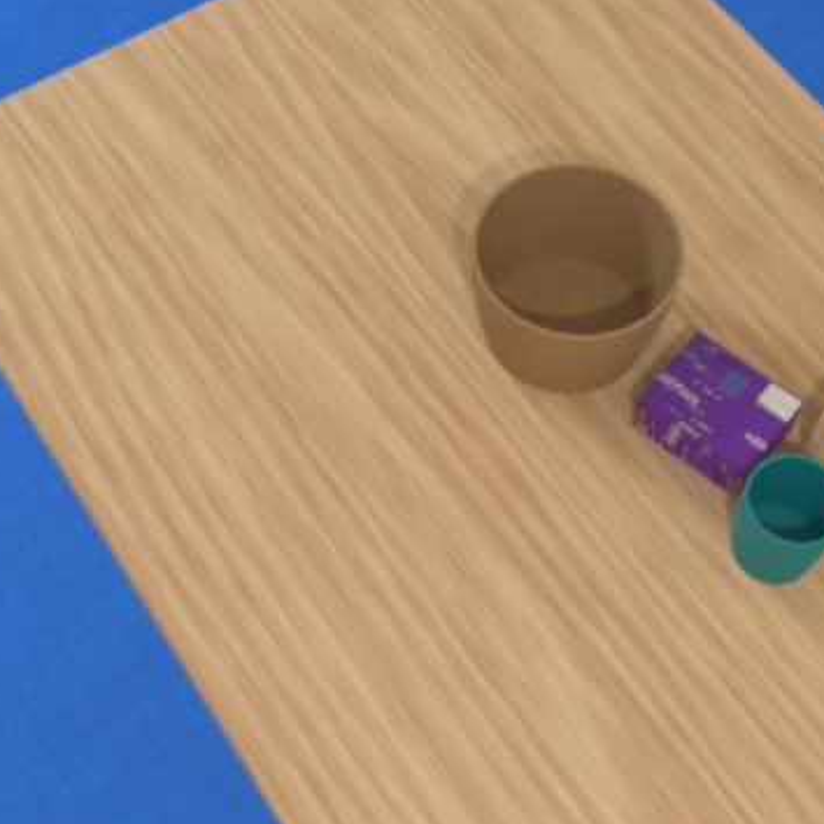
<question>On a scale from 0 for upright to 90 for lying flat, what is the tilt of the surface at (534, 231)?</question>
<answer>Approximately 10 deg</answer>
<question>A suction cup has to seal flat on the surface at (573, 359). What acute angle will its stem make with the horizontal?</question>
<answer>Approximately 6 deg</answer>
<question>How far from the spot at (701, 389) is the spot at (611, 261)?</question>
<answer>Approximately 111 mm</answer>
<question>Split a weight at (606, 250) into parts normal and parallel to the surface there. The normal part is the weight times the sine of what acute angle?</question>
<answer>Approximately 11 deg</answer>
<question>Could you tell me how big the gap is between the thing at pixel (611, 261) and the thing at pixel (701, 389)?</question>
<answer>Approximately 16 mm</answer>
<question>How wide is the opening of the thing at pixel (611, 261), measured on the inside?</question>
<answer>Approximately 110 mm</answer>
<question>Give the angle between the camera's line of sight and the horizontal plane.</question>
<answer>Approximately 62 deg</answer>
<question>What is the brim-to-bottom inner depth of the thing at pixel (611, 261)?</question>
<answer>Approximately 74 mm</answer>
